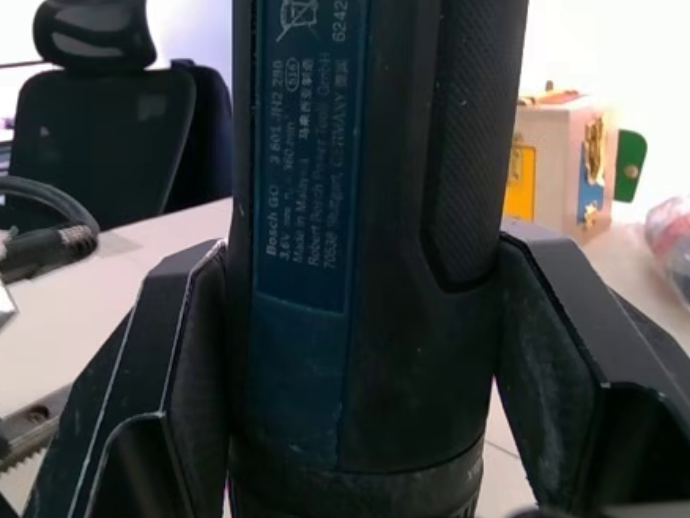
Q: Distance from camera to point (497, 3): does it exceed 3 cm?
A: Yes.
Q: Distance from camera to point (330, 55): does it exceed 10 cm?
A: No.
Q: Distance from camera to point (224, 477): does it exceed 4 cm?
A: Yes.
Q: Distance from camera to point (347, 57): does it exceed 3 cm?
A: Yes.
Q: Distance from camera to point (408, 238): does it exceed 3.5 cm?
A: Yes.
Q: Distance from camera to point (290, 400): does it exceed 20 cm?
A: No.
